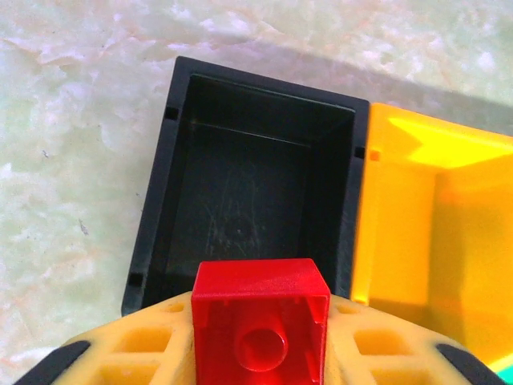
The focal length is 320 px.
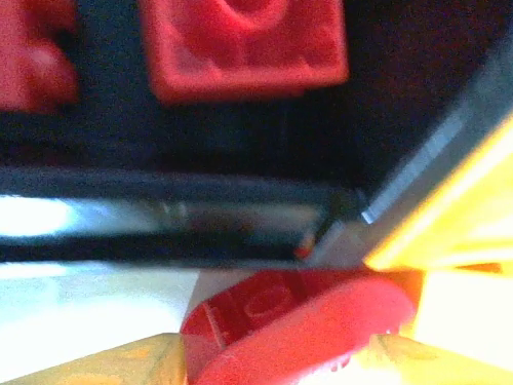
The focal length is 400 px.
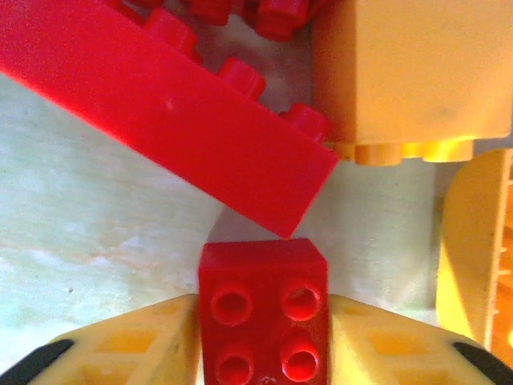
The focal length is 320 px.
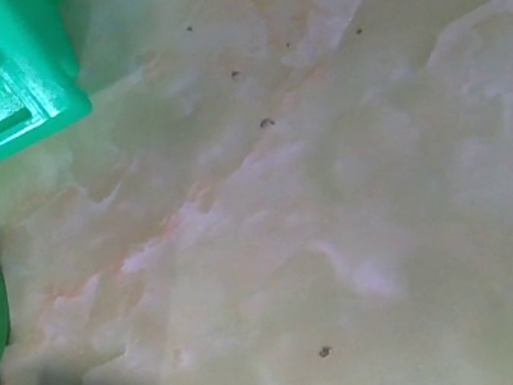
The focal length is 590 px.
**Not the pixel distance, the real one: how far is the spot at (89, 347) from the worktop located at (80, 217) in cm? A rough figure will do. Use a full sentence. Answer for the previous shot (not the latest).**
The direct distance between the spot at (89, 347) and the worktop located at (80, 217) works out to 4 cm.

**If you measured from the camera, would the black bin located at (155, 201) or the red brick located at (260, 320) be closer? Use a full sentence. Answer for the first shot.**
In the depth comparison of the black bin located at (155, 201) and the red brick located at (260, 320), the closer one is the red brick.

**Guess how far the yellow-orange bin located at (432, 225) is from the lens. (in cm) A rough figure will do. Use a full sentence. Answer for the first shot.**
Measured from the camera, the yellow-orange bin located at (432, 225) is 28 cm away.

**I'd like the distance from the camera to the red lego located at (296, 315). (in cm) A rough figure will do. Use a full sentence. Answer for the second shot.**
The depth at the red lego located at (296, 315) is 9 cm.

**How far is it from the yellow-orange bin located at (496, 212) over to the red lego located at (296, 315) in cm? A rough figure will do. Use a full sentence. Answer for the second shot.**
Between the yellow-orange bin located at (496, 212) and the red lego located at (296, 315), the distance is 5 cm.

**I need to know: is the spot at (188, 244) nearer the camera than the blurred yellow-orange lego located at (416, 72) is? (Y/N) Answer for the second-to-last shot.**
N.

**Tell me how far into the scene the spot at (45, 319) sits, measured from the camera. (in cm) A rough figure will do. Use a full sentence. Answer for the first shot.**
Seen from the camera, the spot at (45, 319) lies at a depth of 22 cm.

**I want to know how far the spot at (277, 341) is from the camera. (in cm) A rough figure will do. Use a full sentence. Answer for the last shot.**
From where the picture was taken, the spot at (277, 341) is about 18 cm away.

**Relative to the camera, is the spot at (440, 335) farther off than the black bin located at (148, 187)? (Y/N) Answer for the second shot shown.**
Y.

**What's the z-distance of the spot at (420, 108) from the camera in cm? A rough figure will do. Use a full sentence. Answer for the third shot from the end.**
The camera sees the spot at (420, 108) at a depth of 6 cm.

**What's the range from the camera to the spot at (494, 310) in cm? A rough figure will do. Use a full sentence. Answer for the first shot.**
By my estimate, the spot at (494, 310) is 21 cm from the camera.

